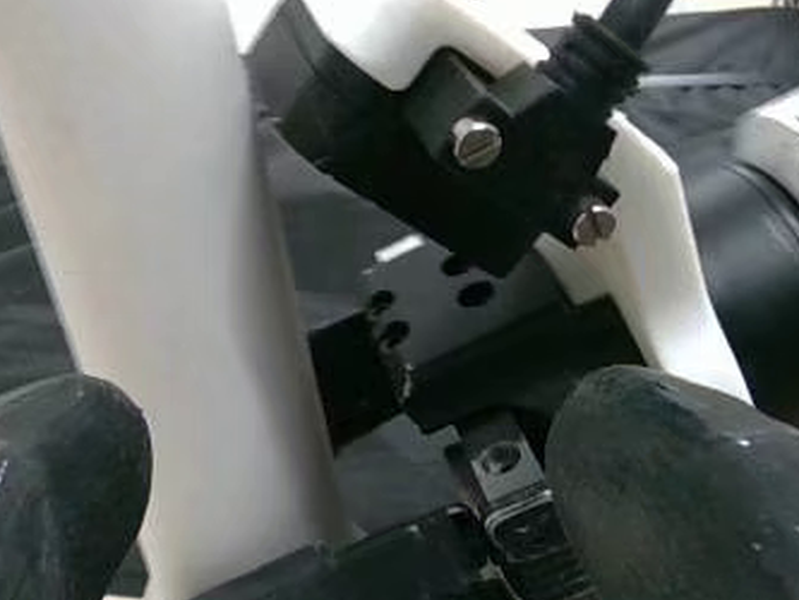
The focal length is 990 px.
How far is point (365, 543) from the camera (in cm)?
14.8
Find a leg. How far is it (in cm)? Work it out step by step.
Position in the image: (125, 152)
Endpoints: (22, 203), (250, 129)
Span in the image = sqrt((250 - 22)^2 + (203 - 129)^2) = 240 px
True span: about 3.5 cm
Depth = focal length * true span / span in the image = 990 * 3.5 / 240 = 14.4 cm
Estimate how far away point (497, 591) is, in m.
0.141
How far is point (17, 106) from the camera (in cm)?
13.4
